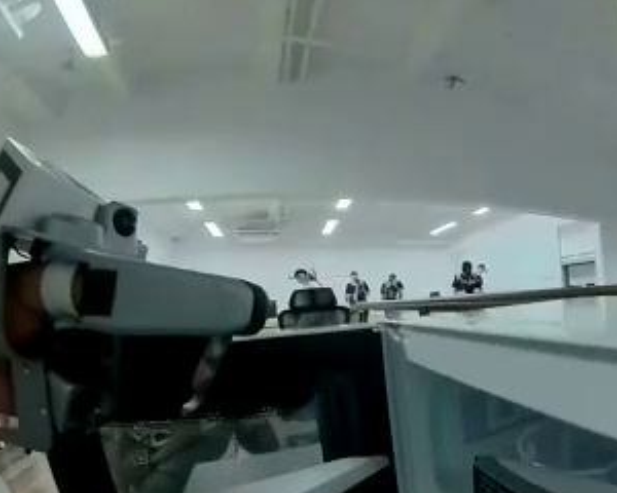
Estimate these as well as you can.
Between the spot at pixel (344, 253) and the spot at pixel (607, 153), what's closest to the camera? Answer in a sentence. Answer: It looks like the spot at pixel (607, 153) is nearer.
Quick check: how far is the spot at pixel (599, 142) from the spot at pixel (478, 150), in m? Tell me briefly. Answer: Roughly 1.95m in a straight line.
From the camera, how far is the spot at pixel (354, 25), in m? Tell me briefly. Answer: 2.67m or so.
